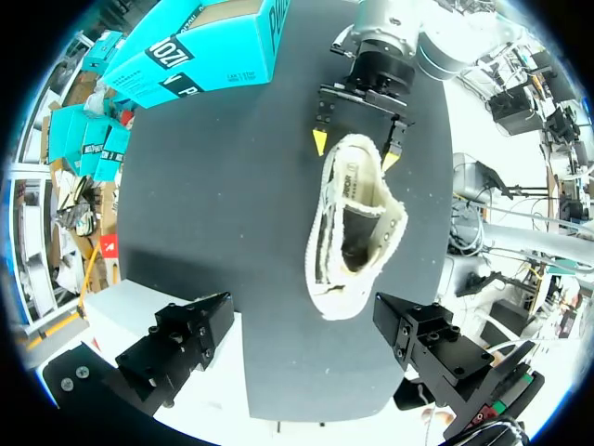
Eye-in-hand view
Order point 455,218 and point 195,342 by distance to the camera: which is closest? Point 195,342
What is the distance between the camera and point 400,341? 6.6 centimetres
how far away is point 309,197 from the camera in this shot 29.1 centimetres
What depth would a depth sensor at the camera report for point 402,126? 22.3 centimetres
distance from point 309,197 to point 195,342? 25.3 centimetres
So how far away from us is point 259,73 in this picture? 23.6 centimetres
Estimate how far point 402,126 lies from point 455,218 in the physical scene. 97.5 centimetres
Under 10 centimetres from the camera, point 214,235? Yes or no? No
